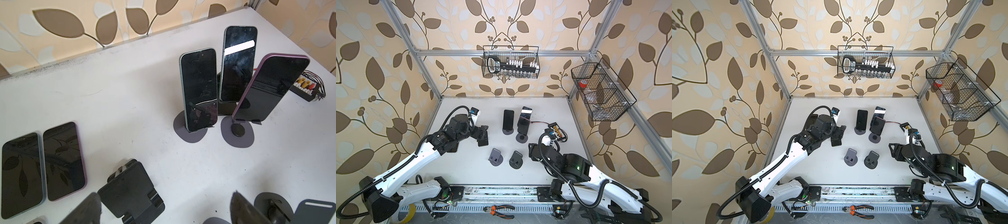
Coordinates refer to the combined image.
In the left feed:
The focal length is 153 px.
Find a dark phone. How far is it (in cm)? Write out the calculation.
Location: (199, 89)
Endpoints: (197, 50), (204, 128)
Span in pixels = √((204 − 197)² + (128 − 50)²) = 78 px
Actual span ≈ 14.5 cm
Distance from the camera = focal length × actual span / span in pixels = 153 × 14.5 / 78 = 28.4 cm
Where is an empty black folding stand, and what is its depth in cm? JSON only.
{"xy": [131, 198], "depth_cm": 23.3}
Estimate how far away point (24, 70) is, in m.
0.442
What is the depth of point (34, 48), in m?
0.425
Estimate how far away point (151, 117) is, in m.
0.389
